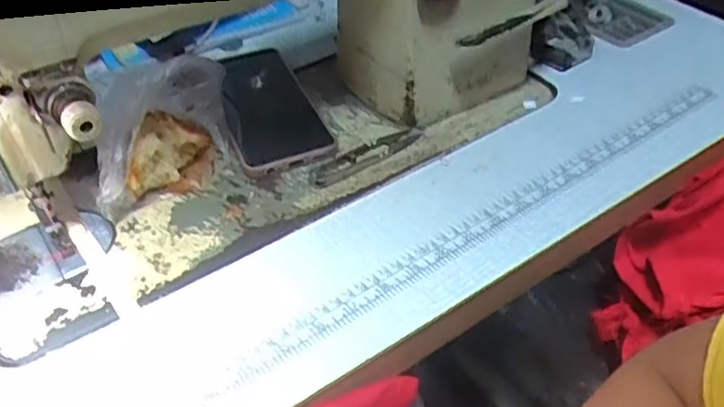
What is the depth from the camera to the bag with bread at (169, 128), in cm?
48.1
